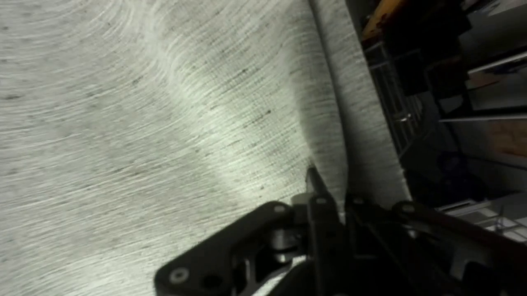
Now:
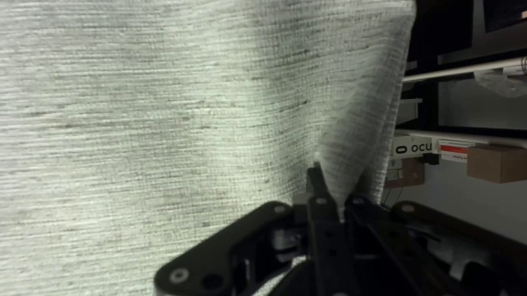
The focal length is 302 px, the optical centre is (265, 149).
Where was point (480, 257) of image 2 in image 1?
on the gripper
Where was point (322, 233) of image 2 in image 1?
on the gripper
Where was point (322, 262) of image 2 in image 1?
on the gripper
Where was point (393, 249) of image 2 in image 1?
on the gripper
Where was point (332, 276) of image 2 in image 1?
on the gripper
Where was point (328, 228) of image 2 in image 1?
on the gripper
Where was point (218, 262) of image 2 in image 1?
on the gripper
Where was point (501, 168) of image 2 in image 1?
out of view
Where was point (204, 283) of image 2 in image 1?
on the gripper
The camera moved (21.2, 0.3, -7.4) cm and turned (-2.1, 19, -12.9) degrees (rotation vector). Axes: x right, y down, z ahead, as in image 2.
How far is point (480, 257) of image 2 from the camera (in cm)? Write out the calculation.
Match in image 1: it moves with the camera, so can't triangulate
Estimated depth ≈ 9.8 cm
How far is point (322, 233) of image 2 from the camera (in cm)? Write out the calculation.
Match in image 1: it moves with the camera, so can't triangulate
Estimated depth ≈ 9.9 cm
